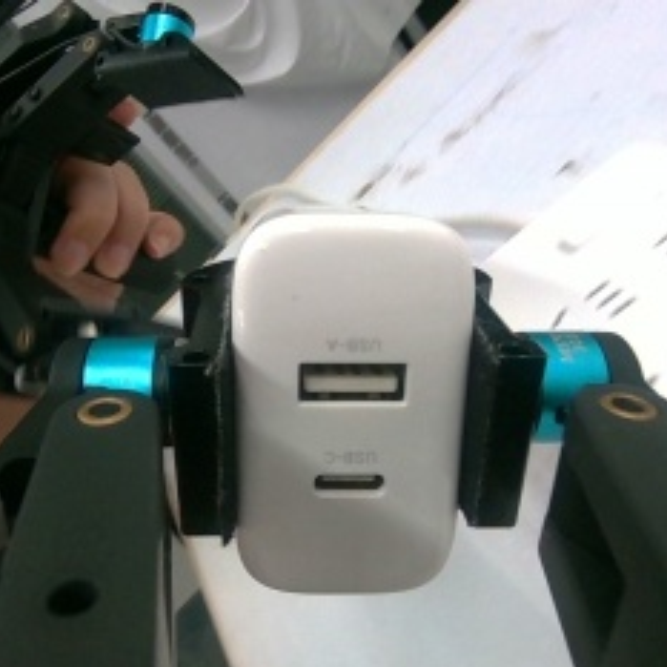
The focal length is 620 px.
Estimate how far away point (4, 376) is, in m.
0.191
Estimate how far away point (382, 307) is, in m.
0.088
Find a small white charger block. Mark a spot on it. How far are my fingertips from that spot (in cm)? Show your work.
Where the fingertips would meet: pixel (329, 379), depth ≈ 11.2 cm
Small white charger block: pixel (353, 281), depth ≈ 8.7 cm
Ahead = object depth − fingertip depth = 8.7 − 11.2 = -2.5 cm
Right of the fingertips ≈ 0.1 cm
Down from the fingertips ≈ -1.5 cm
Straight-line distance = √(ahead² + right² + down²) = √((-2.5)² + 0.1² + (-1.5)²) = 2.9 cm
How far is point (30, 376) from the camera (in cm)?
18.8
